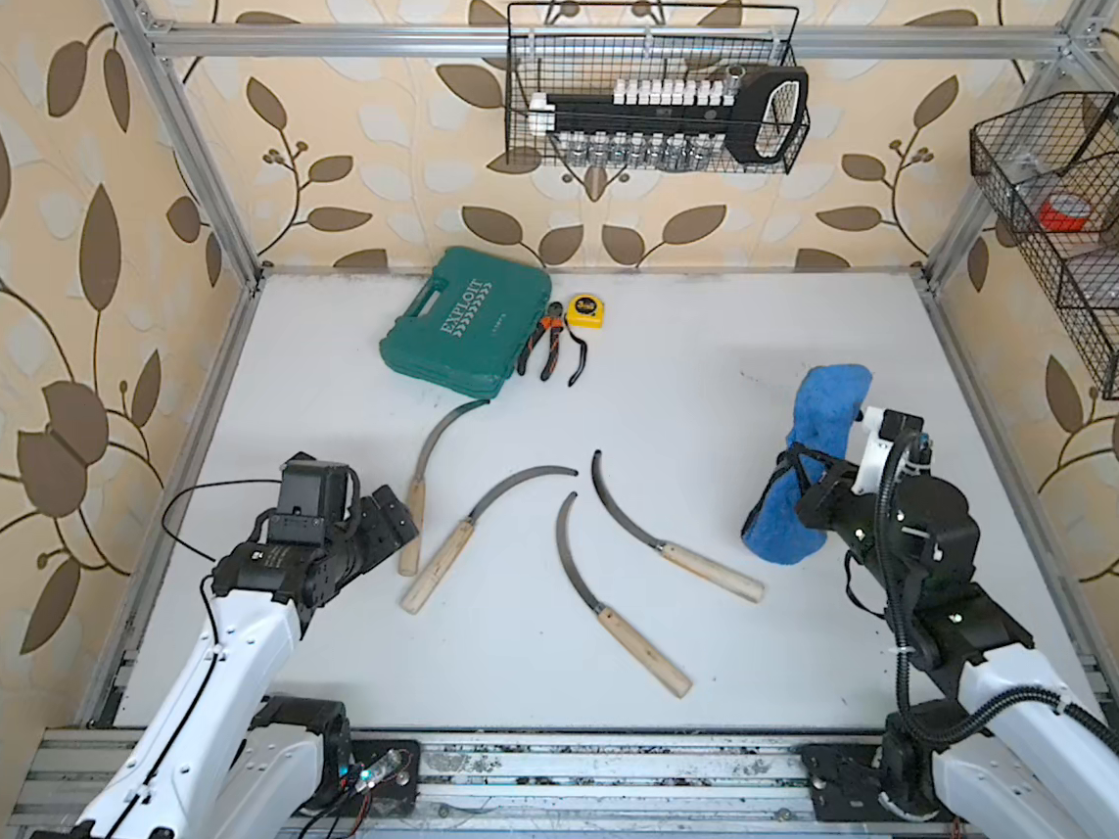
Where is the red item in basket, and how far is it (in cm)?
(1065, 210), 82.2 cm
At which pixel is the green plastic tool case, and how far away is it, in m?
(467, 324), 1.091 m
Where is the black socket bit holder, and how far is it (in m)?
(761, 114), 0.853 m
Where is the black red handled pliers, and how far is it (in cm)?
(555, 323), 114.4 cm
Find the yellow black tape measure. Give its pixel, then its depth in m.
(584, 310), 1.147 m
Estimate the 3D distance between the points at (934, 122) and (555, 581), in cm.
83.6
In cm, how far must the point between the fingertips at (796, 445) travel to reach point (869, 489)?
10.8
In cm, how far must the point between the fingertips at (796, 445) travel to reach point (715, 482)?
17.5
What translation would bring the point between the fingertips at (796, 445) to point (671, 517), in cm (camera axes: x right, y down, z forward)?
-12.2, 11.0, 11.8
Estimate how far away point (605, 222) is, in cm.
119.9
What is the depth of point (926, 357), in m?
1.127
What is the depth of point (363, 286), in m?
1.233
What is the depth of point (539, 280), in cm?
117.2
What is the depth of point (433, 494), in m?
0.983
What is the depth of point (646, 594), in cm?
88.1
